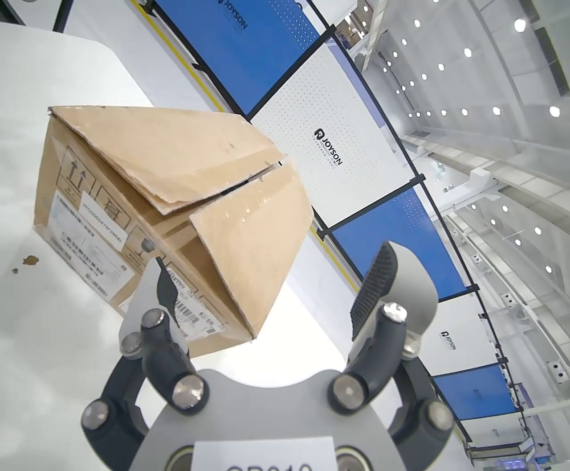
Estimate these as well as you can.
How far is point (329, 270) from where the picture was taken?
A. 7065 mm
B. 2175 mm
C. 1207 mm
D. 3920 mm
B. 2175 mm
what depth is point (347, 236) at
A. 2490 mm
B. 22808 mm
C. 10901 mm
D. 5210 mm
A. 2490 mm
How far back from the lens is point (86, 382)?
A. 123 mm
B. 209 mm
B. 209 mm
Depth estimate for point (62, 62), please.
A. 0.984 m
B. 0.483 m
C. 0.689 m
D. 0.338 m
D. 0.338 m
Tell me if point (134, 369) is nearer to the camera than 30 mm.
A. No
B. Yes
A. No
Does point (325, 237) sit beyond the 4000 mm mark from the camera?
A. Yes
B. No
B. No
